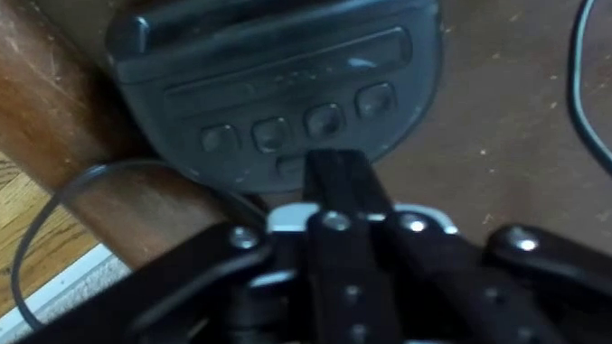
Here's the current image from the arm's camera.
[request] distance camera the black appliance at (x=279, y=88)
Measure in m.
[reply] ~0.186 meters.
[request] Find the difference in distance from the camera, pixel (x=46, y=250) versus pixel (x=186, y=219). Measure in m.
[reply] ~0.824 meters.
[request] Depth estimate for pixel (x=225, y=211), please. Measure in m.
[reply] ~0.236 meters.
